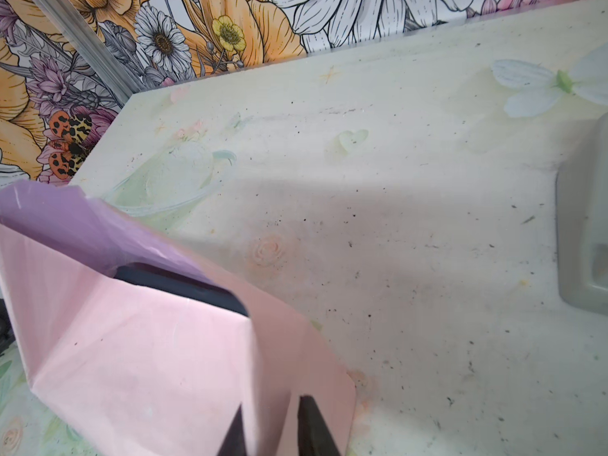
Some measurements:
Which way should the gift box at 179,287 slide to get farther from the centre of the photo, right or left?
1. left 2. right
Answer: 1. left
To centre the paper at 128,356 in a zoomed-in view, which direction should the view window pan, right or left?
1. right 2. left
Answer: 2. left
Would the paper at 128,356 be right of centre in a horizontally flipped copy of this image?
1. yes 2. no
Answer: 1. yes
